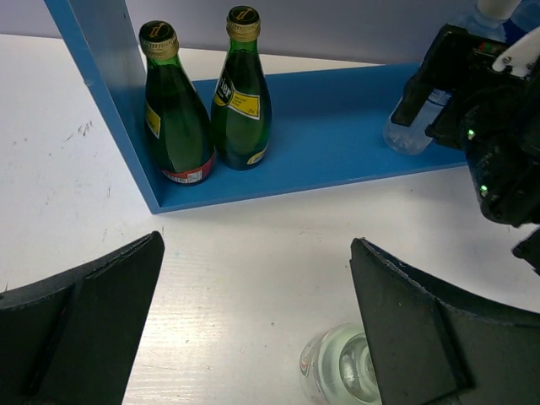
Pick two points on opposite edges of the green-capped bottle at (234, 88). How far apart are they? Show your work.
Real size ≈ 5.0 cm
Edges: (216, 88), (267, 88)
Size in pixels = 267 − 216 = 51 px
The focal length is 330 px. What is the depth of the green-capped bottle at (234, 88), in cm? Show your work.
Distance from the camera = focal length × real size / size in pixels = 330 × 5.0 / 51 = 32.4 cm
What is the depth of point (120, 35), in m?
0.281
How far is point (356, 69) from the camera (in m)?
0.529
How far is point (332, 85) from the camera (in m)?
0.508
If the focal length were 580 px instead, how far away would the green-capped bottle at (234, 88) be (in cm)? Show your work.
Distance from the camera = focal length × real size / size in pixels = 580 × 5.0 / 51 = 56.9 cm
